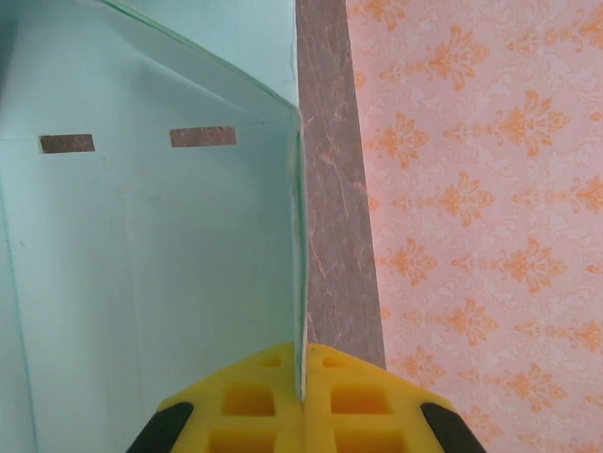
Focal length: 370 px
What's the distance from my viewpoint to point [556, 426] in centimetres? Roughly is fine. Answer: 40
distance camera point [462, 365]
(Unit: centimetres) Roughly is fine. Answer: 44
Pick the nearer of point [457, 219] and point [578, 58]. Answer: point [578, 58]
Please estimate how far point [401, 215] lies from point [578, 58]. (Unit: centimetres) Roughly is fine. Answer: 21
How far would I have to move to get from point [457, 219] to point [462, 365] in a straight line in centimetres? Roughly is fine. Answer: 18
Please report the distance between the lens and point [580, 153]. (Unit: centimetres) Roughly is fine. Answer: 33
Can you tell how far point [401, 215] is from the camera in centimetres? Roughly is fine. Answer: 43
